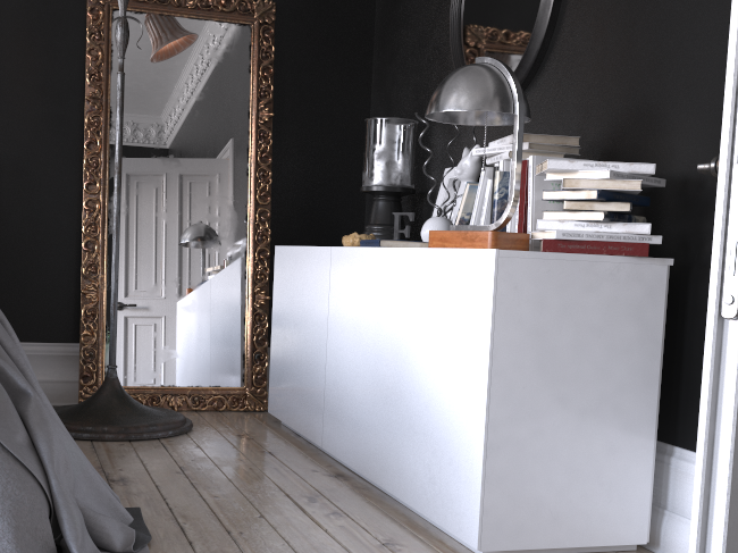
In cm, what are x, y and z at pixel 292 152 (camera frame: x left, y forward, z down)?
(42, 558, -68)

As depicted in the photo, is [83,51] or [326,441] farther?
[83,51]

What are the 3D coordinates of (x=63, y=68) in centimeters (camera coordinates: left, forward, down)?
(157, 516, -106)

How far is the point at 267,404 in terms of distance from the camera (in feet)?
17.5

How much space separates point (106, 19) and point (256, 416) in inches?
85.2

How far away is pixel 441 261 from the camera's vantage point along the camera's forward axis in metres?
3.10

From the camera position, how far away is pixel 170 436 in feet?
14.7

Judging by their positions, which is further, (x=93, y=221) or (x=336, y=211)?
(x=336, y=211)

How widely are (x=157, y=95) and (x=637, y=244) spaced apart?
3.12 meters

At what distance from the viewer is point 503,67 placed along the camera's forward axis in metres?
3.08

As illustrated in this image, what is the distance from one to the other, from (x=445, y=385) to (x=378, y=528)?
0.51 m

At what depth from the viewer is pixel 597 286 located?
2876 mm

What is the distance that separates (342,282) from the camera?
400cm

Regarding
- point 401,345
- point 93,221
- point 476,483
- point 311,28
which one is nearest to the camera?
point 476,483

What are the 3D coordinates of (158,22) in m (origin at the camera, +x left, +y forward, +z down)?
(1.10, 5.28, -1.32)

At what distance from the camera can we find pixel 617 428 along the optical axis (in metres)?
2.92

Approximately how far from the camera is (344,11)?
5658mm

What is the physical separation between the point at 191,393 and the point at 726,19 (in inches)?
128

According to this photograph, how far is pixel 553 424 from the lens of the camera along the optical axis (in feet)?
9.33

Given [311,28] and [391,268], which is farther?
[311,28]

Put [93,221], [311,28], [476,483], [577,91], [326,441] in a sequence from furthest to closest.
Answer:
[311,28]
[93,221]
[326,441]
[577,91]
[476,483]

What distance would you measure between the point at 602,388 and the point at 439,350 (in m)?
0.50

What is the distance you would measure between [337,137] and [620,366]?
3076mm
